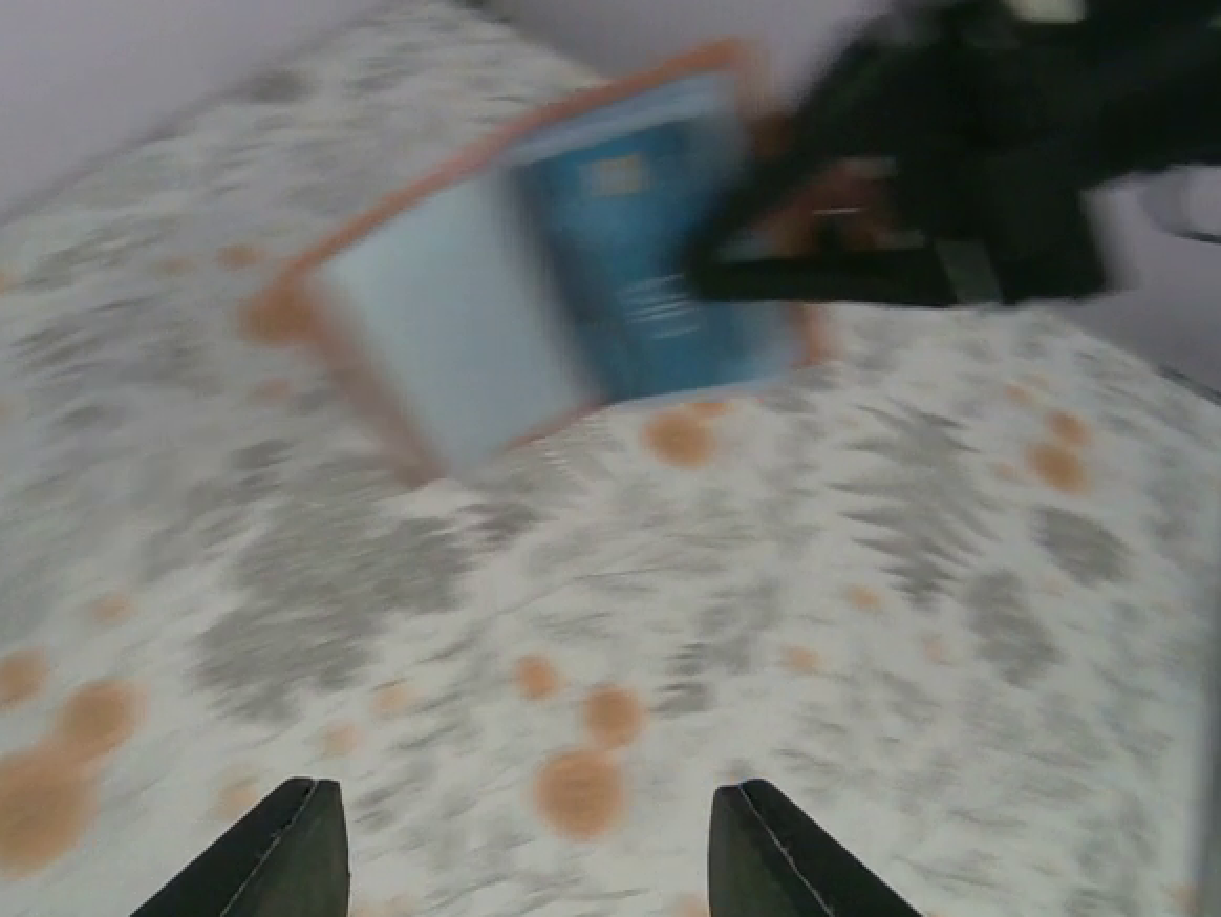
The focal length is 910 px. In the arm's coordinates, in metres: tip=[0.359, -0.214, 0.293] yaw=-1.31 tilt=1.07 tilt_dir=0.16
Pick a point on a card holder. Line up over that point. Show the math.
Card holder: pixel (447, 324)
Where the gripper would land: below the image
Gap right in the image ~ -0.008 m
Gap up in the image ~ 0.181 m
Image right, in the arm's axes = (cos(yaw), sin(yaw)) = (cos(-1.31), sin(-1.31)) = (0.258, -0.966)
Image up, in the arm's axes = (-sin(yaw), cos(yaw)) = (0.966, 0.258)
Move = gap right * image right + gap up * image up = -0.008 * (0.258, -0.966) + 0.181 * (0.966, 0.258) = (0.173, 0.054) m
Target = tip + move = (0.359, -0.214) + (0.173, 0.054) = (0.532, -0.160) m
Length of the move = sqrt(0.173**2 + 0.054**2) = 0.181 m
Already lined up (within 0.02 m)? 0.181 >= 0.02, so no
